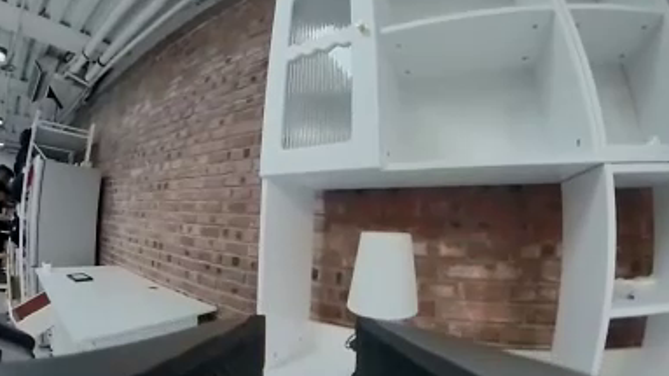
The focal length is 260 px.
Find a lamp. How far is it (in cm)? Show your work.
Location: (385, 289)
Edges: (353, 275), (414, 275)
Span in the image = 414 - 353 = 61 px
Physical span ~ 13.0 cm
Depth = focal length * physical span / span in the image = 260 * 13.0 / 61 = 55.4 cm
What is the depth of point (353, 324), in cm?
79.8
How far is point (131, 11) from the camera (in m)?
1.877
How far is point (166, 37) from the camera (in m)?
1.824
